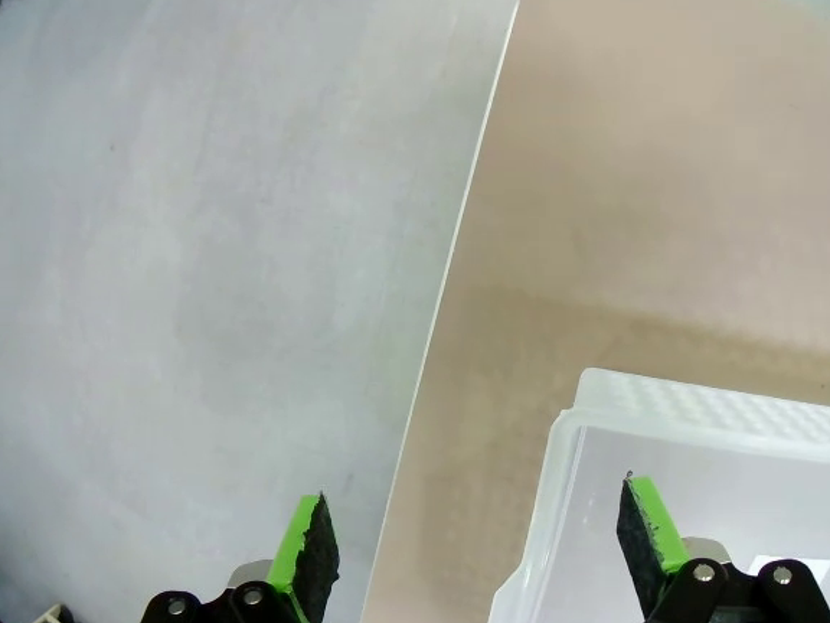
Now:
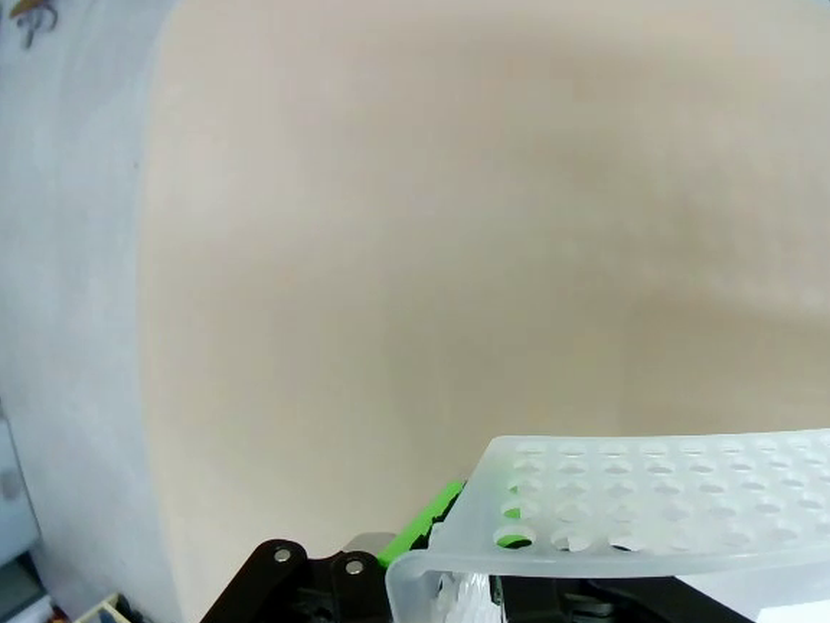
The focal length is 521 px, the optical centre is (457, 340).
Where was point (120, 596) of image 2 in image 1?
[62, 607]
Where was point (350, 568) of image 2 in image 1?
on the gripper
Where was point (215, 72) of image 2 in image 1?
[654, 83]
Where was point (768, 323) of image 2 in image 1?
out of view
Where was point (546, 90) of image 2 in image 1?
out of view
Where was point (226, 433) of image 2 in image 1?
[568, 521]
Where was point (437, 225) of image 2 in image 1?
out of view
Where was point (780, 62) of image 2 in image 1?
out of view
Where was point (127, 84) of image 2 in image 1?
[106, 54]
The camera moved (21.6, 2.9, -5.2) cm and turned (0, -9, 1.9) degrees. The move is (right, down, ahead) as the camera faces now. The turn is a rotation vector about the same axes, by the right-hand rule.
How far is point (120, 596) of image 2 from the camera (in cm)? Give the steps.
In image 1: (62, 607)
Lens distortion: too large to triangulate
Estimated depth ≈ 241.5 cm
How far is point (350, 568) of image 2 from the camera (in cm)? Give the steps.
In image 1: it moves with the camera, so can't triangulate
Estimated depth ≈ 9.8 cm
